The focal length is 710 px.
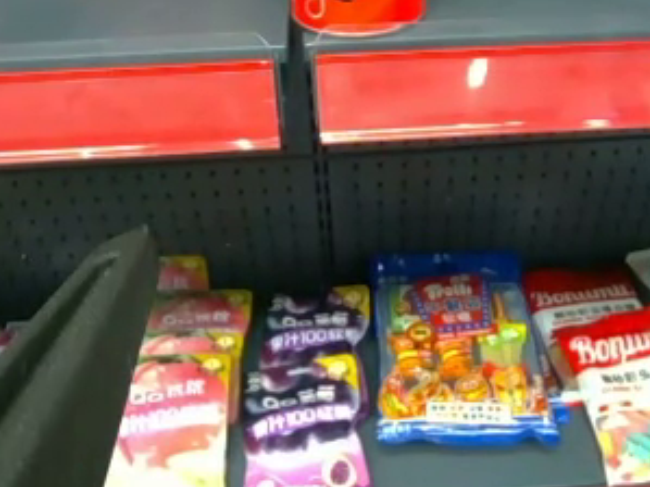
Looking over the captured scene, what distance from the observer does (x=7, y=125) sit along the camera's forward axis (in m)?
0.329

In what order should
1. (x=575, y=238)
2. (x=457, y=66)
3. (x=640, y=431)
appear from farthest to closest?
(x=575, y=238)
(x=640, y=431)
(x=457, y=66)

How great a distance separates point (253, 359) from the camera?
27.72 inches

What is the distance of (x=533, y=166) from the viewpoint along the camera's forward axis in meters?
0.710

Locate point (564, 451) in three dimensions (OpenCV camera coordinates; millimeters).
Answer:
(215, 186, 597)

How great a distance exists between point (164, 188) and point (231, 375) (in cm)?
20.0

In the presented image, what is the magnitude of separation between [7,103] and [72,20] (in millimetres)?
61

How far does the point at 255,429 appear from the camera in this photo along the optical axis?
2.070 feet

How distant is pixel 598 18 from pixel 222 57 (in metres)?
0.171

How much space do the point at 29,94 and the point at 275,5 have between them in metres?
0.124

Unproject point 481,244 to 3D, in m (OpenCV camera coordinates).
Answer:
(0.177, 0.003, 0.770)

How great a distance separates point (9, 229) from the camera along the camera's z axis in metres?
0.749

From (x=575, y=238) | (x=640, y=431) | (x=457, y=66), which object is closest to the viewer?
(x=457, y=66)

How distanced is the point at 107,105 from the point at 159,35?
0.040 metres

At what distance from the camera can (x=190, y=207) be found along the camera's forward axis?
733 mm

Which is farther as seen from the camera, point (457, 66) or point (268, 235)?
point (268, 235)

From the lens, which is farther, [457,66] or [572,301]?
[572,301]

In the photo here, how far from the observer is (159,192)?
72.2 centimetres

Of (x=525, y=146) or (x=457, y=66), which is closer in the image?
(x=457, y=66)

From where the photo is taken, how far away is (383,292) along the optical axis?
0.720 m

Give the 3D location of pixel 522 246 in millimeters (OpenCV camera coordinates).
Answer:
(226, 5, 775)

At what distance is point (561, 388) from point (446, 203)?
0.737 feet

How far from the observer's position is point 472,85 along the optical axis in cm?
31.6
